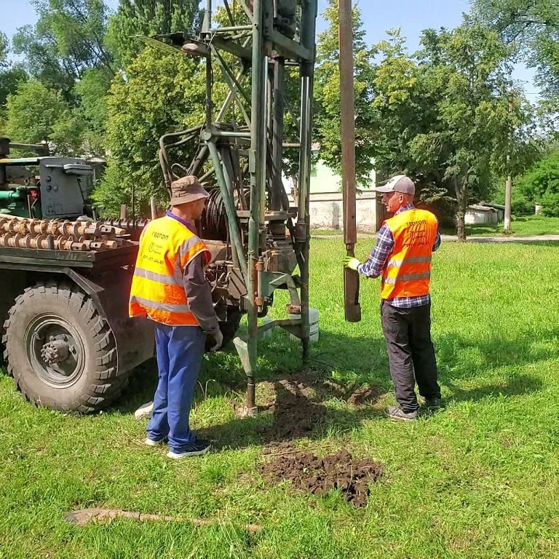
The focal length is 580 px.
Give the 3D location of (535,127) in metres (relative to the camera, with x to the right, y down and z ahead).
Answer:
(9.83, -5.86, 22.45)

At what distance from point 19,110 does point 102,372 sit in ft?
124

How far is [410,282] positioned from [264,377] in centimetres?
188

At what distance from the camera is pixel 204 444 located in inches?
167

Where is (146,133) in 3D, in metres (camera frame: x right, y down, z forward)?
(-5.14, -5.65, 22.61)

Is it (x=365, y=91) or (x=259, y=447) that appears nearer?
(x=259, y=447)

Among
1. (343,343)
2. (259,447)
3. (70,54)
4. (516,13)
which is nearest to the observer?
(259,447)

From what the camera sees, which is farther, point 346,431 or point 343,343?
point 343,343

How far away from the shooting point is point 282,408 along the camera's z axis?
4.93m

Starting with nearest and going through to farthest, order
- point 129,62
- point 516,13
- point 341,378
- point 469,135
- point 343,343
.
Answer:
point 341,378 → point 343,343 → point 469,135 → point 516,13 → point 129,62

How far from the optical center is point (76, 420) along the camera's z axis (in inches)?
183

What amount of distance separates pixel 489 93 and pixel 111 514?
2252 centimetres

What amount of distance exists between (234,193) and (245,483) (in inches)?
97.0

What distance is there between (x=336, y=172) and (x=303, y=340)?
75.1ft

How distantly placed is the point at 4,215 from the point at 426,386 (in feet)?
13.9

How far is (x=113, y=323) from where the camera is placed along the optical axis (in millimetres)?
4508

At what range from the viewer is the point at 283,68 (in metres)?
5.39

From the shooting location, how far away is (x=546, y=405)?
4.84 m

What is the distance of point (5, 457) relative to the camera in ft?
13.4

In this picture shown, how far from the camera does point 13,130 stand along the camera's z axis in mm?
36750

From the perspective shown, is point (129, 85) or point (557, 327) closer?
point (557, 327)

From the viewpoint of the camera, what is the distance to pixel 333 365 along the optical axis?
19.8 feet

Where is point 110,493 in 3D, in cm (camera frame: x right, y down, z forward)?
(-106, 133, 365)
